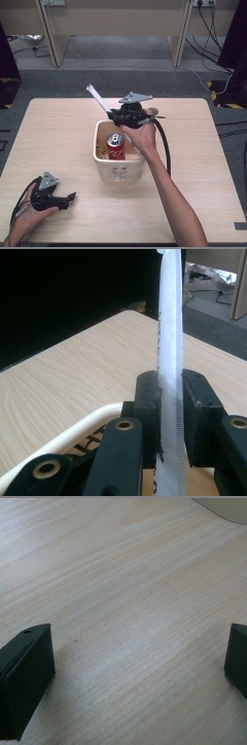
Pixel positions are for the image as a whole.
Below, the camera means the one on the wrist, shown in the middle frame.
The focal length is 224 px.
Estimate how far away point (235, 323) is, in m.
1.675
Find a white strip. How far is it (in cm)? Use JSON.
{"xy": [170, 326], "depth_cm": 11.5}
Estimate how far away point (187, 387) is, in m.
0.090
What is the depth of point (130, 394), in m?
0.354
